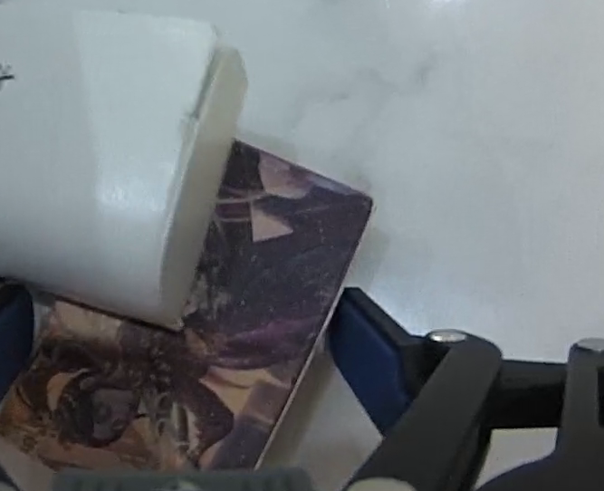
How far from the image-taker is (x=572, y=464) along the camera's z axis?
0.07m

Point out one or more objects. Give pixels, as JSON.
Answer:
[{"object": "illustrated box", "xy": [186, 363]}]

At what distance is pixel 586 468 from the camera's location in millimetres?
66

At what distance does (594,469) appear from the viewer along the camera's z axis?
66mm

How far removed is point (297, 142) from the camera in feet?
0.58
